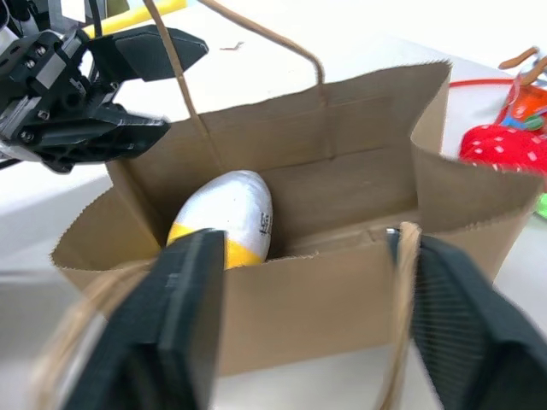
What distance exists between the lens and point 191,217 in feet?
0.709

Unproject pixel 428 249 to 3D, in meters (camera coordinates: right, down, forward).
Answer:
(0.037, 0.011, 0.078)

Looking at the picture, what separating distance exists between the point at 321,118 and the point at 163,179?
0.413 ft

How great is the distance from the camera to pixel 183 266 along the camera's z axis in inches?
2.79

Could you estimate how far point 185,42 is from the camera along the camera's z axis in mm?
211

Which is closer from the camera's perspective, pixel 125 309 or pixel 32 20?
pixel 125 309

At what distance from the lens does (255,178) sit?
0.252m

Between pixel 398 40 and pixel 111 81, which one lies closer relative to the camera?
pixel 111 81

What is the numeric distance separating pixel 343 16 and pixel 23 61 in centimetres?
63.1

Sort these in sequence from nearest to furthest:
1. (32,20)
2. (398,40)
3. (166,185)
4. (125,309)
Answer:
(125,309)
(32,20)
(166,185)
(398,40)

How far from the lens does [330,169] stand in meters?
0.264

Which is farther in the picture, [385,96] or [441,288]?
[385,96]

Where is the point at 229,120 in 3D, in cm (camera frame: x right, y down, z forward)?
(-2.8, -5.9, 23.6)

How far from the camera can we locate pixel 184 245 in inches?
3.13

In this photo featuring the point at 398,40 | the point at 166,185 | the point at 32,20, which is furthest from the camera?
the point at 398,40

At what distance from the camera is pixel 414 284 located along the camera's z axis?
0.081 metres

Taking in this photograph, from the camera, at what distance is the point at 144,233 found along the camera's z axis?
0.807ft

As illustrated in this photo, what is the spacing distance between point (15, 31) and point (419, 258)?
0.744 feet

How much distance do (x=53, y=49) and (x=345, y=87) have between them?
0.173 m

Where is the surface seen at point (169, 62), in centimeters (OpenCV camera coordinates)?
(-6.6, -9.4, 22.2)

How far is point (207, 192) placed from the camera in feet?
0.750

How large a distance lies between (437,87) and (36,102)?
230mm

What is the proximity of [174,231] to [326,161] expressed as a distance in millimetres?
125
